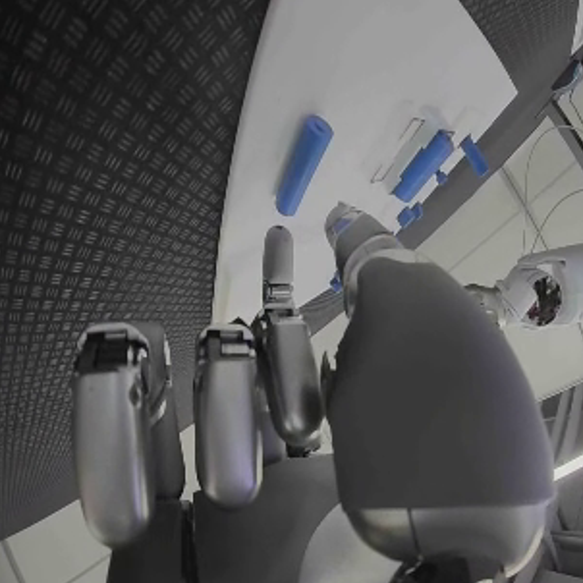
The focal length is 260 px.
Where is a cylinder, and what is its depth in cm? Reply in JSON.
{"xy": [304, 165], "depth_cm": 12.2}
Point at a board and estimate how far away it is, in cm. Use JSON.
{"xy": [354, 18], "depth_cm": 8.2}
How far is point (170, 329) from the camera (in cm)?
19.3
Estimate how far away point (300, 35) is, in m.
0.077
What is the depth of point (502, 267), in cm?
142.2
